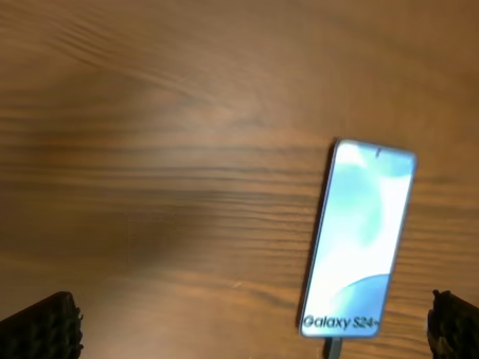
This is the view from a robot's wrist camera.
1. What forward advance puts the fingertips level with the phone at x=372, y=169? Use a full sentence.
In the gripper's forward direction, the gap from the tips to the phone at x=372, y=169 measures 6.9in.
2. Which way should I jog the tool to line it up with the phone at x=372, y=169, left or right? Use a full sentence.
Measured against the claw, the phone at x=372, y=169 lies right.
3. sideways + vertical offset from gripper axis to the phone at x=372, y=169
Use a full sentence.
To center the phone at x=372, y=169 on the tool axis, the gripper moves 3.9in right and 1.2in down.
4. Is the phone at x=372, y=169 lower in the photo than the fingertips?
No.
